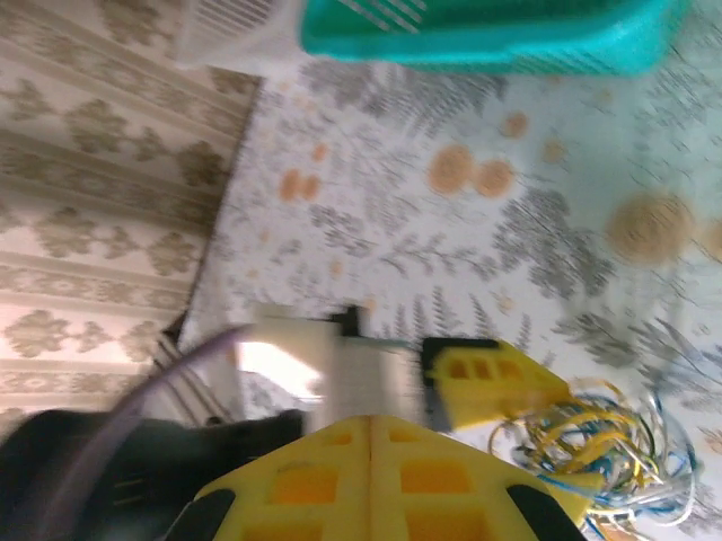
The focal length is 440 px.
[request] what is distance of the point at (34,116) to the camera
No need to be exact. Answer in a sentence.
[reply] The estimated depth of the point at (34,116) from the camera is 0.51m.
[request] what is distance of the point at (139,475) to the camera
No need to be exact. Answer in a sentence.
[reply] The estimated depth of the point at (139,475) from the camera is 0.14m.
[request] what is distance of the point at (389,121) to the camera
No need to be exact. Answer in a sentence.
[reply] The estimated depth of the point at (389,121) from the camera is 0.40m.
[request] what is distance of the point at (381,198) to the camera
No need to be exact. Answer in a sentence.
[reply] The estimated depth of the point at (381,198) from the camera is 0.39m.
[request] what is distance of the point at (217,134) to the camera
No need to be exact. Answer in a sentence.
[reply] The estimated depth of the point at (217,134) from the camera is 0.65m.
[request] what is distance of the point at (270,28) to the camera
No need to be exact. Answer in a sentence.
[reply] The estimated depth of the point at (270,28) from the camera is 0.37m.
